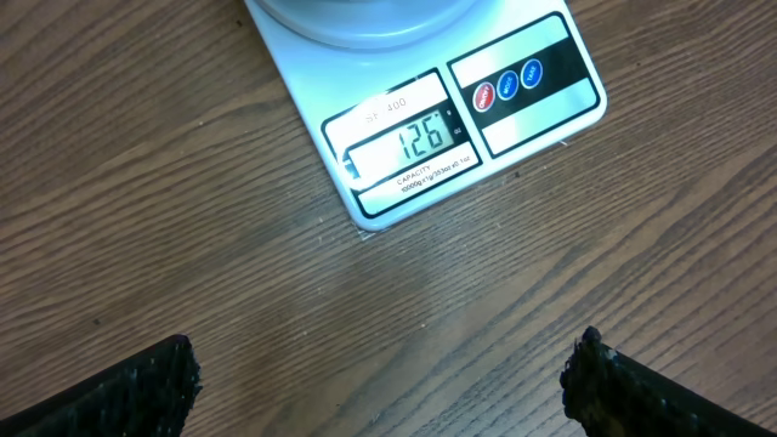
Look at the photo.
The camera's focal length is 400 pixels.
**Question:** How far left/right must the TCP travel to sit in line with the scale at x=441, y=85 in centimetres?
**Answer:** 2.7 to the right

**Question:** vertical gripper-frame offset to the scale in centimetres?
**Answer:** 4.5 up

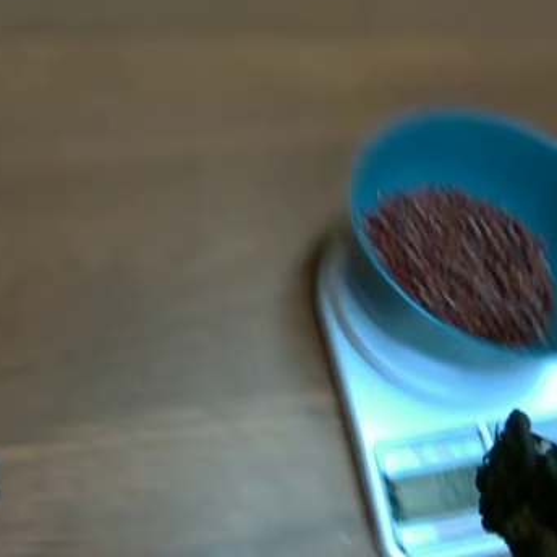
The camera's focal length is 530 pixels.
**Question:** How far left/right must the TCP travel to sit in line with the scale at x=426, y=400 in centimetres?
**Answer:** 10.6 to the right

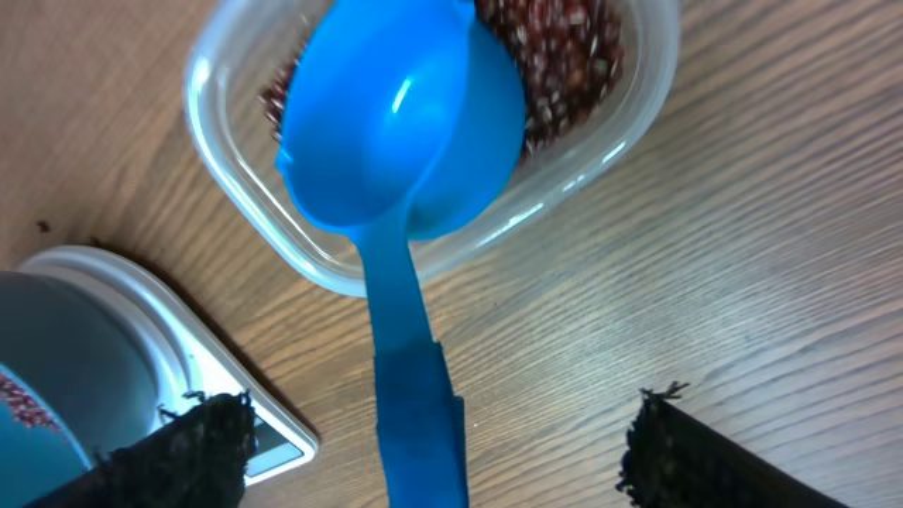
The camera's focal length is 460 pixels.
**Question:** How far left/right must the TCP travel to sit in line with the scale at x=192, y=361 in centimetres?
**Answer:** 16.7 to the left

